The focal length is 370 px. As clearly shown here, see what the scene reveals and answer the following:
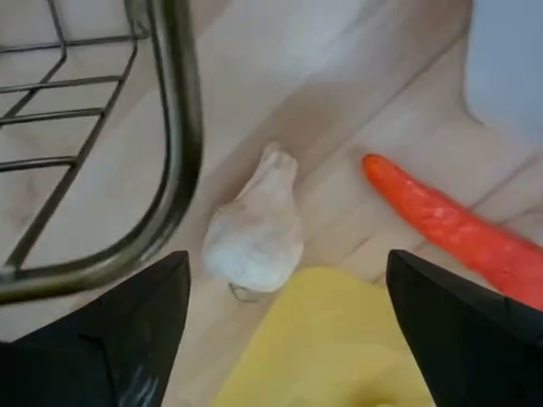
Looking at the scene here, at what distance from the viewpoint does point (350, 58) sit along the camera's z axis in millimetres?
164

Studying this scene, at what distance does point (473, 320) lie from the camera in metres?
0.072

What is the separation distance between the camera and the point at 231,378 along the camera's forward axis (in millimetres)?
231

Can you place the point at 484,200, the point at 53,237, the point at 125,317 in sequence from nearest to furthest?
the point at 125,317
the point at 53,237
the point at 484,200

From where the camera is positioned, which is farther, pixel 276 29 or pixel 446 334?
pixel 276 29

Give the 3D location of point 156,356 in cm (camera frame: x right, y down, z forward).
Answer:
(-2.6, 3.4, 8.1)

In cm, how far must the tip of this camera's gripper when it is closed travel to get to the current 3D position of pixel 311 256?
9.5

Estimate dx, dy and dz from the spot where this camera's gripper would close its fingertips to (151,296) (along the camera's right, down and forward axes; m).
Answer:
(-0.030, 0.001, -0.033)

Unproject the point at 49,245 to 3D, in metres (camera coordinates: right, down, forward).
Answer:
(-0.111, 0.021, 0.178)

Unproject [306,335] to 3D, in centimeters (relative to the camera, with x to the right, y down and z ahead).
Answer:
(2.1, 8.0, 22.5)

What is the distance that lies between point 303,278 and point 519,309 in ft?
0.463

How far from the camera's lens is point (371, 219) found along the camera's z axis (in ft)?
0.655

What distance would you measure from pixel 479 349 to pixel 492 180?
157 mm

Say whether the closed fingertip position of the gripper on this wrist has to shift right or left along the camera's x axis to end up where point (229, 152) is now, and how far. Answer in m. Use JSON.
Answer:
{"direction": "left", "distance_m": 0.025}

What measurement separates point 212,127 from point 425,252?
0.139m

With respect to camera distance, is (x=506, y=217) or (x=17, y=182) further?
(x=506, y=217)

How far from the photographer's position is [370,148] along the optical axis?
0.601 feet

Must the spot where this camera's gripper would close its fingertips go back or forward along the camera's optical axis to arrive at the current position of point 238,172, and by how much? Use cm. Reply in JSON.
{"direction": "forward", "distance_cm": 6.8}

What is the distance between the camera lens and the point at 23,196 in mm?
166

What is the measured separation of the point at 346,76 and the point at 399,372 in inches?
7.75

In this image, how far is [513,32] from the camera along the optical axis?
142mm

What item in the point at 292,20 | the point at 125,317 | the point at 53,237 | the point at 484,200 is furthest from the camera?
the point at 484,200

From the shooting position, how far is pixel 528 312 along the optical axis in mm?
71

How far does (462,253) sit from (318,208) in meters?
0.073

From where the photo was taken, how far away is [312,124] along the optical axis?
17.4 centimetres

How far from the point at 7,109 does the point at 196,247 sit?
0.105 m

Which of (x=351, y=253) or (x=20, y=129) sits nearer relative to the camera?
(x=20, y=129)
